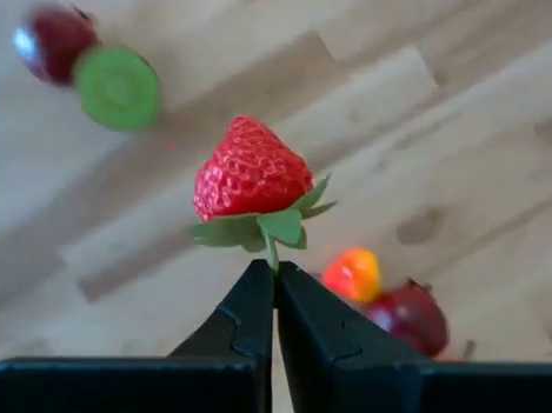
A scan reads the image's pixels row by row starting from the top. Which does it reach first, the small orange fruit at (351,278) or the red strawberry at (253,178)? the red strawberry
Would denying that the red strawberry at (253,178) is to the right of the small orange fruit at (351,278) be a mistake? no
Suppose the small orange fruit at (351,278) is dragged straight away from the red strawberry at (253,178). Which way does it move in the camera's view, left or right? right
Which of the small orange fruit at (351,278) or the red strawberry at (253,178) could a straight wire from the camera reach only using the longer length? the small orange fruit
